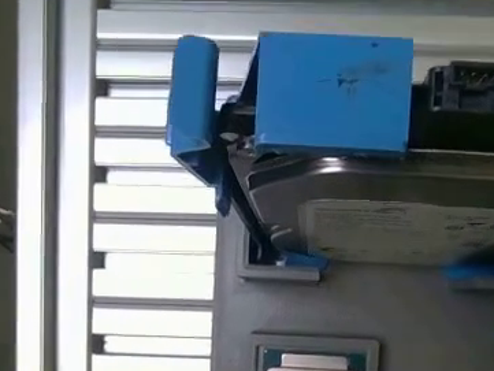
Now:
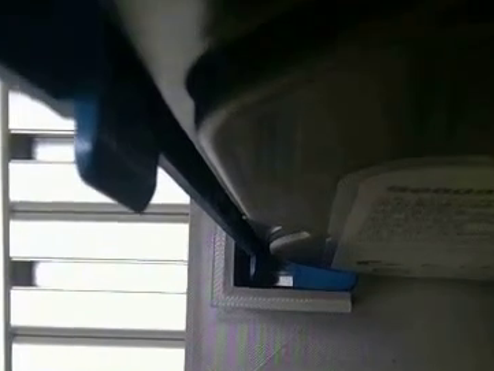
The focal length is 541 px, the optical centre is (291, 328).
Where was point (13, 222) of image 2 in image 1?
[95, 224]
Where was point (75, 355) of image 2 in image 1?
[136, 316]
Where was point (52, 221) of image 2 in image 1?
[122, 224]
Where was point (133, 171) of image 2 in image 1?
[226, 203]
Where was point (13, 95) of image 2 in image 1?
[96, 139]
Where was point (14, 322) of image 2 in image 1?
[94, 293]
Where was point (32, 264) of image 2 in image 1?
[107, 254]
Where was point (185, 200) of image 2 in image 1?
[213, 211]
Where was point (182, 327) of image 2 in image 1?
[211, 297]
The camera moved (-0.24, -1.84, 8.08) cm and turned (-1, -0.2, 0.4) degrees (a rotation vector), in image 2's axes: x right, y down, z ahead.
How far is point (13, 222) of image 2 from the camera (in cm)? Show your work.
Match in image 1: (95, 224)
Lens distortion: small
Corrected for the turn = (95, 224) rotated by (1, 0.2, -0.4) degrees = (96, 216)
Shift in x = 96 - 13 = 83 px
Pixels from centre = 96 - 291 = -195 px
Depth = (focal length * move right - pixels from centre * move ahead) / shift = (541 * (-0.24) - (-195) * 8.08) / 83 = (-129.84 - (-1575.6)) / 83 = 1445.76 / 83 = 17.4 cm
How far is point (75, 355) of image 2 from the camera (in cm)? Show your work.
Match in image 1: (136, 316)
Lens distortion: small
Corrected for the turn = (136, 316) rotated by (1, 0.2, -0.4) degrees = (138, 308)
Shift in x = 138 - 75 = 63 px
Pixels from centre = 138 - 291 = -153 px
Depth = (focal length * move right - pixels from centre * move ahead) / shift = (541 * (-0.24) - (-153) * 8.08) / 63 = (-129.84 - (-1236.24)) / 63 = 1106.4 / 63 = 17.6 cm
